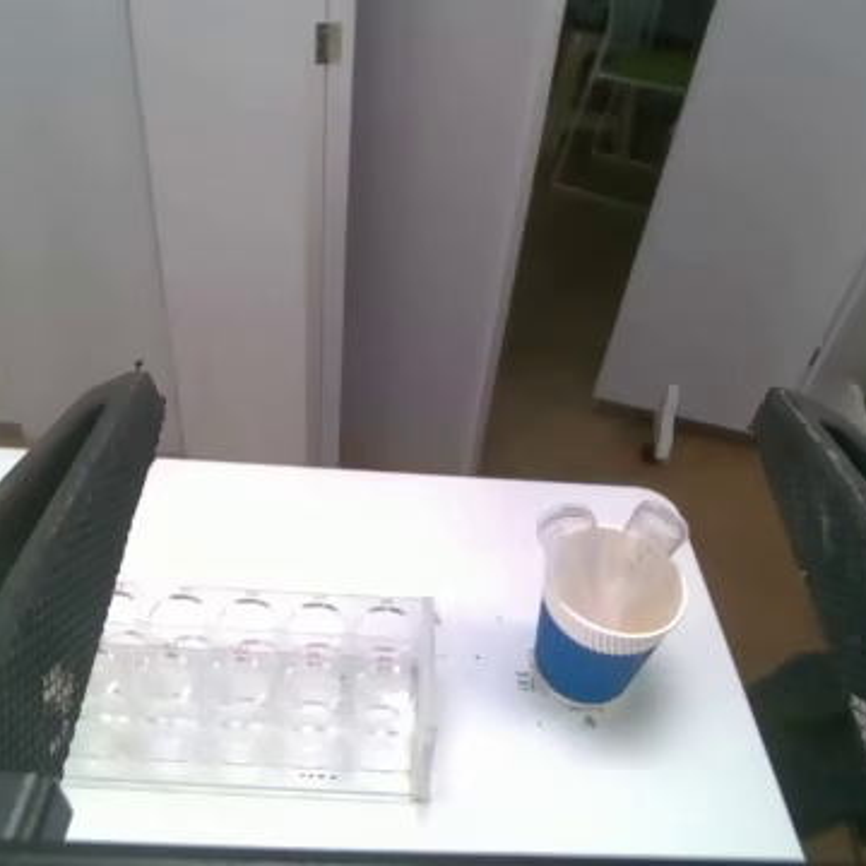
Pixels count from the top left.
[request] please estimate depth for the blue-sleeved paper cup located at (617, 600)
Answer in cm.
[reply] Approximately 43cm.
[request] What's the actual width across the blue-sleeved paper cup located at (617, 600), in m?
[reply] Approximately 0.08m.
